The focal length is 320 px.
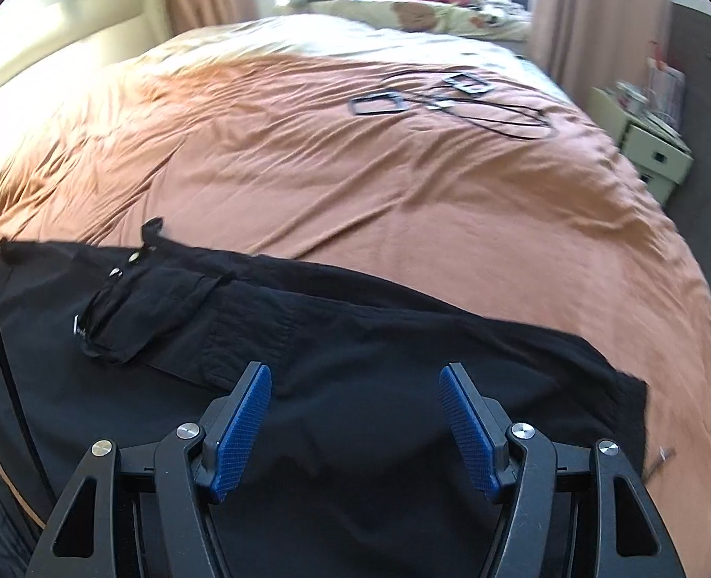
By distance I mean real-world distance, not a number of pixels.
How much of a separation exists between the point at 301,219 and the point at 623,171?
23.11 inches

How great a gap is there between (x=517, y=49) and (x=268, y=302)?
1.501 metres

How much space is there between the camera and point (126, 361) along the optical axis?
223mm

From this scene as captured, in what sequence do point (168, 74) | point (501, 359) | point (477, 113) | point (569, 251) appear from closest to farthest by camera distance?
point (501, 359), point (569, 251), point (477, 113), point (168, 74)

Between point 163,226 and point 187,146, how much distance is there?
0.615 ft

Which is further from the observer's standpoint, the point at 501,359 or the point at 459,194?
the point at 459,194

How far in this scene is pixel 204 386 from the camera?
20.8 centimetres

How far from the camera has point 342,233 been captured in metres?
0.322

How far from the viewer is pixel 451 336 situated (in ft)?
0.730

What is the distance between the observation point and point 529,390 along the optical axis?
0.617 ft

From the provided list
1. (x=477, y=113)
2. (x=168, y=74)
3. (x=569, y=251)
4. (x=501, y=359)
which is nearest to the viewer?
(x=501, y=359)

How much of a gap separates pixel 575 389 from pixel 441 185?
0.841 feet

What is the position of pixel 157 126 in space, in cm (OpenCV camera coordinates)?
(-39.3, -32.5, 52.3)

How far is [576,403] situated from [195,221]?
40.3 cm

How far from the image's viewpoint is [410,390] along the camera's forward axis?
200 mm

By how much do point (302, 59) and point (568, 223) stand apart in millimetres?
684

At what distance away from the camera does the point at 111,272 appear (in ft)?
0.918

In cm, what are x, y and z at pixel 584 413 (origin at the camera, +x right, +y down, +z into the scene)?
(15.8, 8.5, 17.8)

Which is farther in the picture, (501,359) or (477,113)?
(477,113)

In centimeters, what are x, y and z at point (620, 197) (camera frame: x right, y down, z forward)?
(35.9, -12.4, 33.3)

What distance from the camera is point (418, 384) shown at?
0.663ft

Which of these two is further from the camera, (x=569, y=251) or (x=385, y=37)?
(x=385, y=37)

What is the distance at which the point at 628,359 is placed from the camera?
226mm
